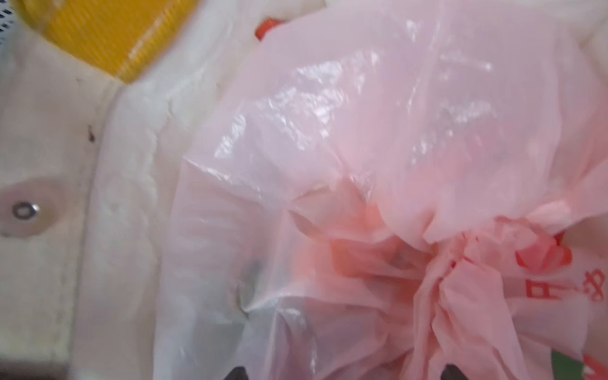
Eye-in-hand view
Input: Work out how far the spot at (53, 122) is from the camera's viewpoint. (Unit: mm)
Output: About 109 mm
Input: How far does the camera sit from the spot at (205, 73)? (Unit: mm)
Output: About 137 mm
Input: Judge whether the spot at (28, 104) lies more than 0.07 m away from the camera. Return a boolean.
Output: True
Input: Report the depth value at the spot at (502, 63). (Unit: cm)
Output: About 9.3 cm
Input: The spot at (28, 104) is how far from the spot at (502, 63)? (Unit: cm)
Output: About 14.8 cm
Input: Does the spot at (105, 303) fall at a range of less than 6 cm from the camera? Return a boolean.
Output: False
